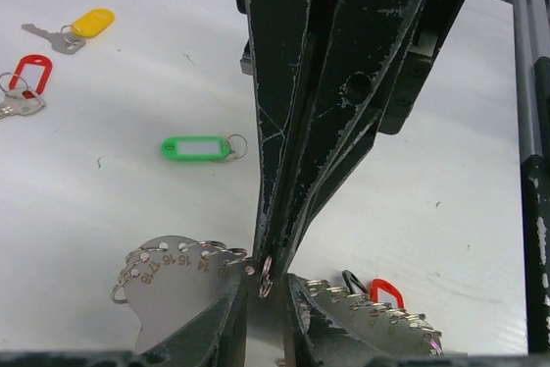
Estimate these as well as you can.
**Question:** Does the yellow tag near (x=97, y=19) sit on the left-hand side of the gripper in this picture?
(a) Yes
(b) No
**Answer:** a

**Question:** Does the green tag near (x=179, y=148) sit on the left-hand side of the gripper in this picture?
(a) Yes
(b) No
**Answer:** a

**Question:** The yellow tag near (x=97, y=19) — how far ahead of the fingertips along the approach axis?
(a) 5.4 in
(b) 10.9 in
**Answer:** b

